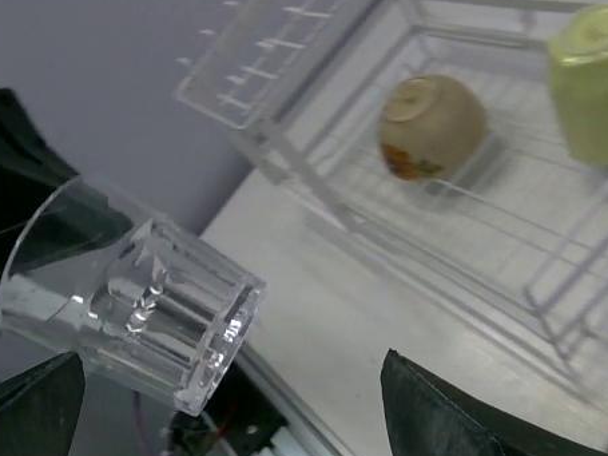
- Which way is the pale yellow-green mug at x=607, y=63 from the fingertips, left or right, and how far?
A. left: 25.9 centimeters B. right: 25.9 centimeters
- B. right: 25.9 centimeters
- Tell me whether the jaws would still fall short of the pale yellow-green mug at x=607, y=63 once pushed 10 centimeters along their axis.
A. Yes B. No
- A. Yes
